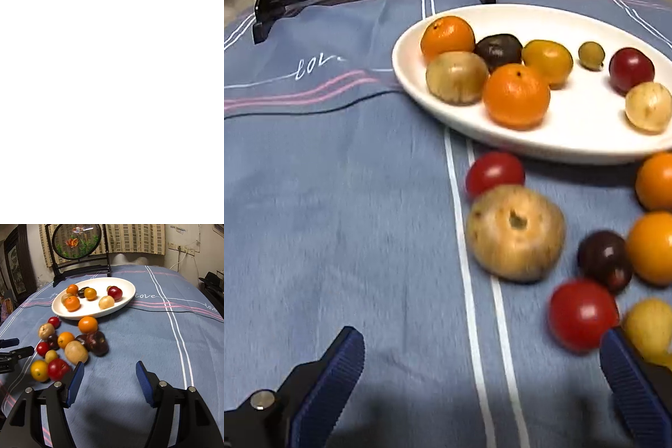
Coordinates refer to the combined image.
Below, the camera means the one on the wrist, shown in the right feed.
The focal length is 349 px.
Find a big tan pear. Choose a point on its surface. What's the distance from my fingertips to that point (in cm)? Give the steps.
Where the fingertips would meet: at (480, 326), depth: about 13.1 cm
Big tan pear: at (515, 233), depth: about 14.8 cm
Forward = object depth - fingertip depth = 14.8 - 13.1 = 1.7 cm
Right of the fingertips: about 1.5 cm
Down from the fingertips: about -3.6 cm
Straight-line distance = sqrt(forward^2 + right^2 + down^2) = sqrt(1.7^2 + 1.5^2 + (-3.6)^2) = 4.3 cm
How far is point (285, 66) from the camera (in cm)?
28.8
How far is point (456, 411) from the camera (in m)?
0.126
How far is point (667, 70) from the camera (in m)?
0.269
